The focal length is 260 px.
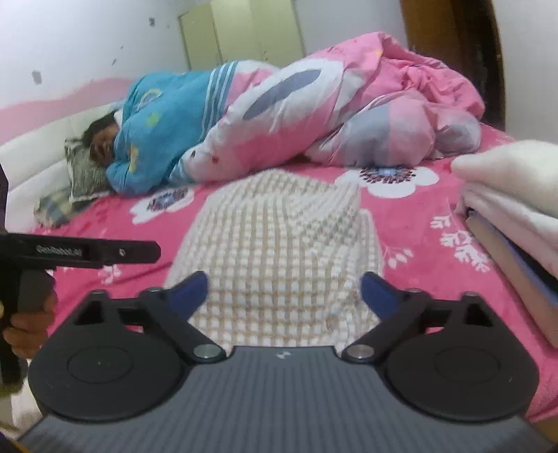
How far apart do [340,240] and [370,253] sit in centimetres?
4.6

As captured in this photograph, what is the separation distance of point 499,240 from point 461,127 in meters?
0.466

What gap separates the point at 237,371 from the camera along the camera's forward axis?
0.052 metres

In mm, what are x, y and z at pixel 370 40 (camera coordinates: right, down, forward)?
(313, -662, 739)

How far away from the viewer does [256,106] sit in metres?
0.558

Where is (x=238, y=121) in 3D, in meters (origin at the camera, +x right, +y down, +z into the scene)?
(-0.103, -0.232, 0.558)

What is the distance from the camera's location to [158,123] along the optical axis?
66.1cm

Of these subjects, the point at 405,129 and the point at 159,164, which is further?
the point at 159,164

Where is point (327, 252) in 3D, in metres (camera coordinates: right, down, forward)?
(0.044, 0.030, 0.264)

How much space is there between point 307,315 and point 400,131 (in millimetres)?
467

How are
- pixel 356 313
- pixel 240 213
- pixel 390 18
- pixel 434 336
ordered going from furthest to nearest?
pixel 390 18
pixel 240 213
pixel 356 313
pixel 434 336

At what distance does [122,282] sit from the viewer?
1.275 feet

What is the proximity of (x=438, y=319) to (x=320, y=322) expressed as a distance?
6.25 inches

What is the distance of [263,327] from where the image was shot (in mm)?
228

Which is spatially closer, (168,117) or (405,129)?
(405,129)

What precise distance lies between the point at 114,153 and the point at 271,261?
0.866 m

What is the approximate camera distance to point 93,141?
2.896 ft

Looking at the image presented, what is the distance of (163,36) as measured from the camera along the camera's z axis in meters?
1.745

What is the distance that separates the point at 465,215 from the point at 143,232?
25.79 inches

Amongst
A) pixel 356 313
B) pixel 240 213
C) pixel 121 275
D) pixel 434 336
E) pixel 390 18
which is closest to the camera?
pixel 434 336

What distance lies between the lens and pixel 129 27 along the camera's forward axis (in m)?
1.330

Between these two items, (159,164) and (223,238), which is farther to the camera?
(159,164)

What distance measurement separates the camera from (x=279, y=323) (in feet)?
0.748
